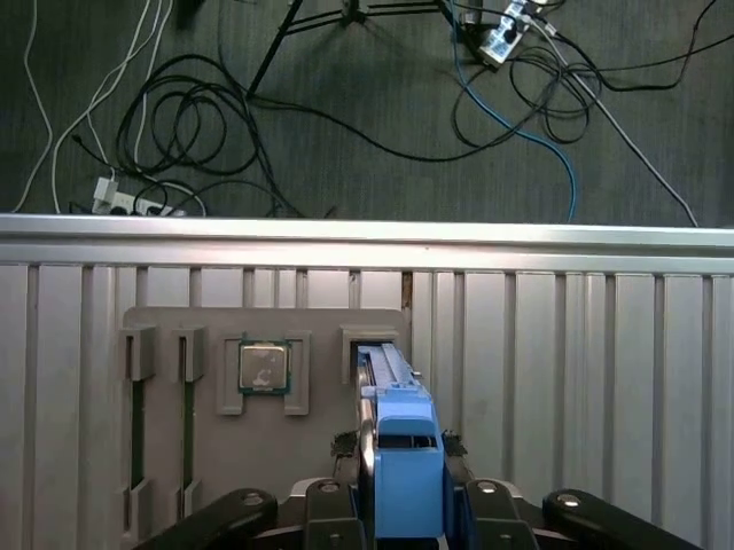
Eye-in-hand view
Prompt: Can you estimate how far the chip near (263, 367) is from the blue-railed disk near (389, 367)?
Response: A string stretched from the blue-railed disk near (389, 367) to the chip near (263, 367) would measure 144 millimetres.

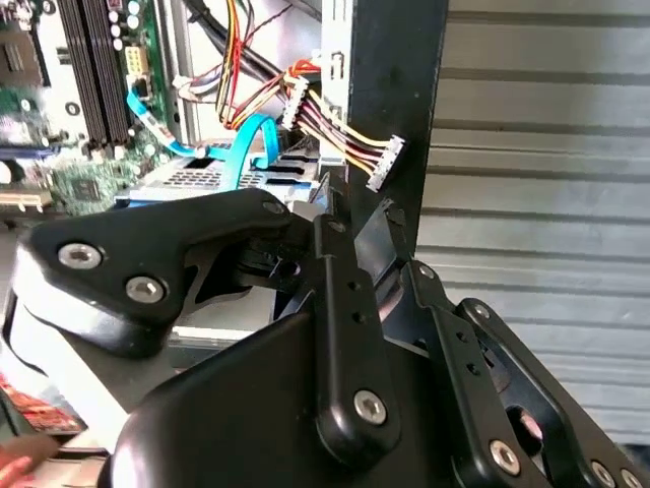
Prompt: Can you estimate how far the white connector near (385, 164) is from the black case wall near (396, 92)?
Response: A string stretched from the black case wall near (396, 92) to the white connector near (385, 164) would measure 31 millimetres.

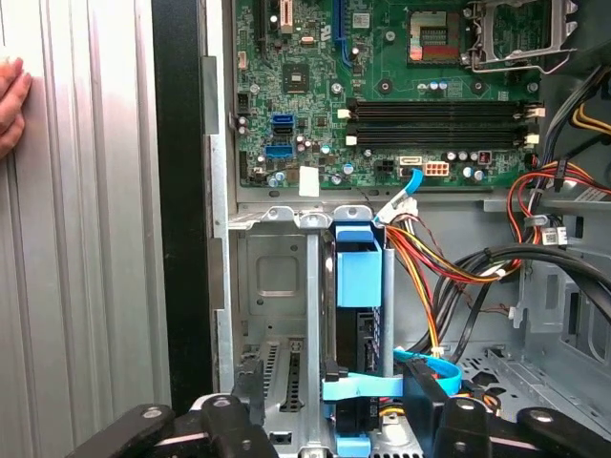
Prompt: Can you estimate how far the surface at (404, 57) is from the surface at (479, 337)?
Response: A string stretched from the surface at (479, 337) to the surface at (404, 57) would measure 252 millimetres.

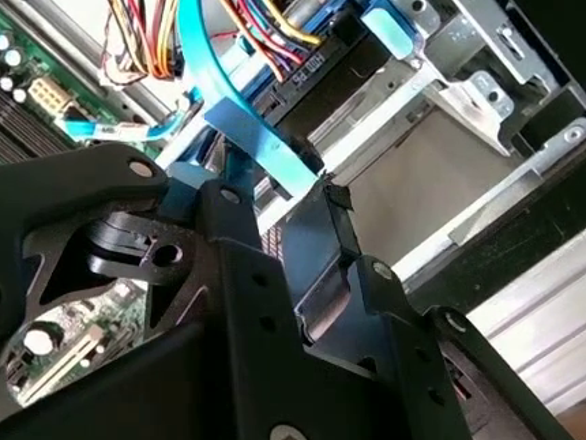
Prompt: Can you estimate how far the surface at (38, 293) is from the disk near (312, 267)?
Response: A string stretched from the disk near (312, 267) to the surface at (38, 293) would measure 68 millimetres.

